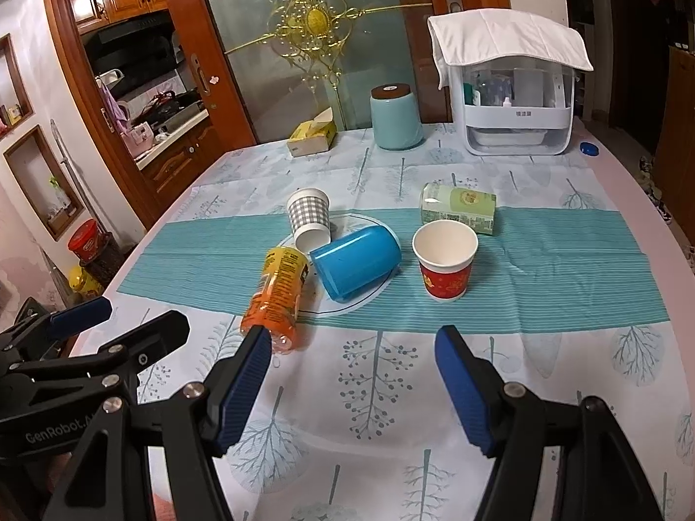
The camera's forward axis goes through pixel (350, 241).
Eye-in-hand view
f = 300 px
Input: Express the location of the orange bottle relative to the camera as a 3D vector in m, with the axes being x right, y down, z forward.
Output: (-0.087, 0.061, 0.323)
